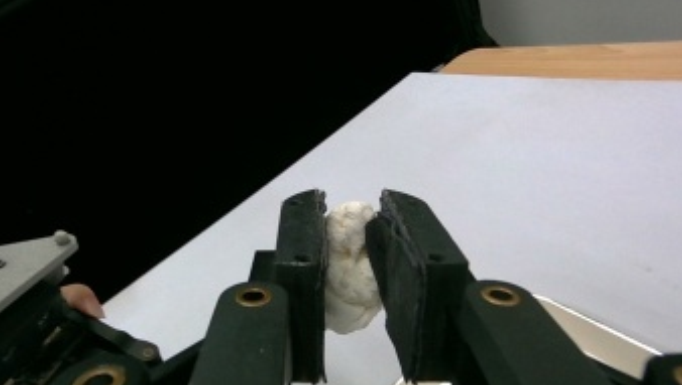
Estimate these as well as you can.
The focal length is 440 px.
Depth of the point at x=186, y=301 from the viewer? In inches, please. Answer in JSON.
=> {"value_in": 16.0}
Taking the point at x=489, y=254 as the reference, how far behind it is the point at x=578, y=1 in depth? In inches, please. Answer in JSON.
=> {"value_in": 30.6}
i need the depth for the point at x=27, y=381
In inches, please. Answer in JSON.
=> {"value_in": 7.3}
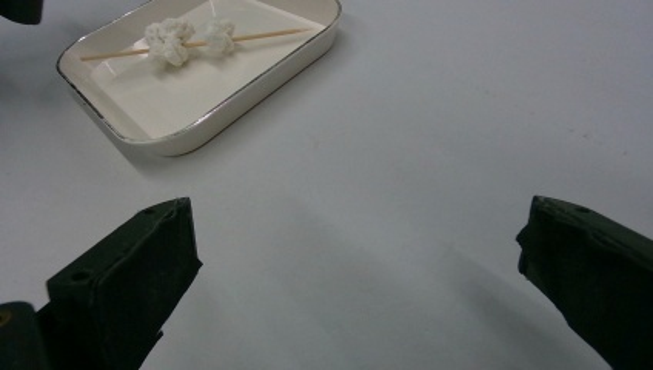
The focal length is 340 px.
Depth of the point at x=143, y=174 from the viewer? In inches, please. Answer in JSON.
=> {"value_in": 6.7}
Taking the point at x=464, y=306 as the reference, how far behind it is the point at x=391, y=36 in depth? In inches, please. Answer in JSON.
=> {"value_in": 3.8}
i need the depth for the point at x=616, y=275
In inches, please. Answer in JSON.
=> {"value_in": 2.4}
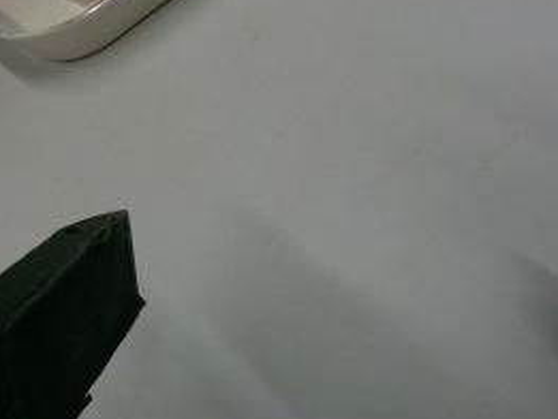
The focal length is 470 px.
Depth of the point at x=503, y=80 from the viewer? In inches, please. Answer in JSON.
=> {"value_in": 5.2}
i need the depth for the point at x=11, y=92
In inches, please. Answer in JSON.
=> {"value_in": 7.2}
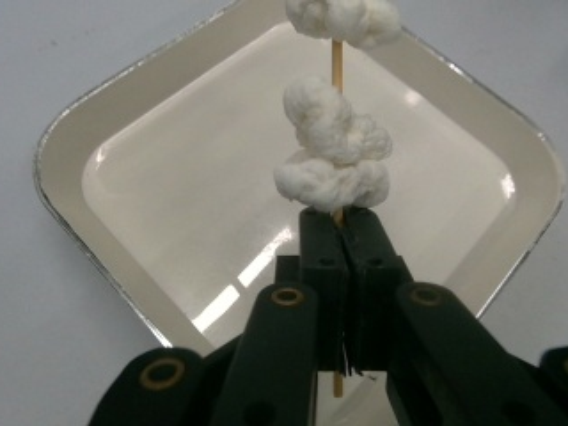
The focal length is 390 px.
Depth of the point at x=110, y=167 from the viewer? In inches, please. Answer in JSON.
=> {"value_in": 5.9}
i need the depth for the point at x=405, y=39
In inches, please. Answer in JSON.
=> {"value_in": 6.4}
